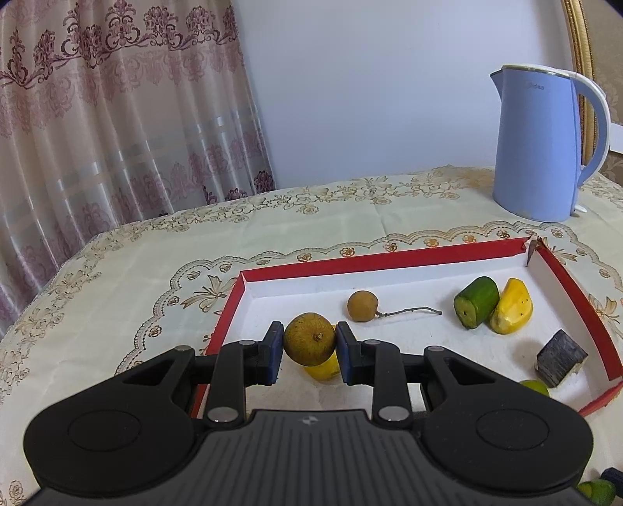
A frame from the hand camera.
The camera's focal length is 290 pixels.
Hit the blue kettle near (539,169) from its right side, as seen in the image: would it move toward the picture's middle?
yes

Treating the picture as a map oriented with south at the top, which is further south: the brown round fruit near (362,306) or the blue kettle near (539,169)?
the blue kettle

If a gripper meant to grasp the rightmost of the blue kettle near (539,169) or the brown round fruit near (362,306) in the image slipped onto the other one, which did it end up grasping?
the brown round fruit

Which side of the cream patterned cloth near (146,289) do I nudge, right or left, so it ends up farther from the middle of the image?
right

